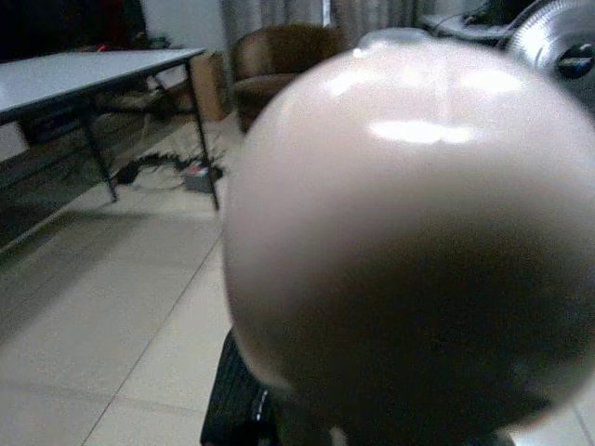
Query: Let me know the depth of the surface at [254, 315]. I need it in meters. No need to be exact.
Result: 0.08
Query: Could you estimate how far the surface at [521, 386] is from the camera, in meters? No need to be exact.
Result: 0.07
Query: depth from camera for the surface at [576, 286]
I need it in meters. No need to be exact.
Result: 0.07
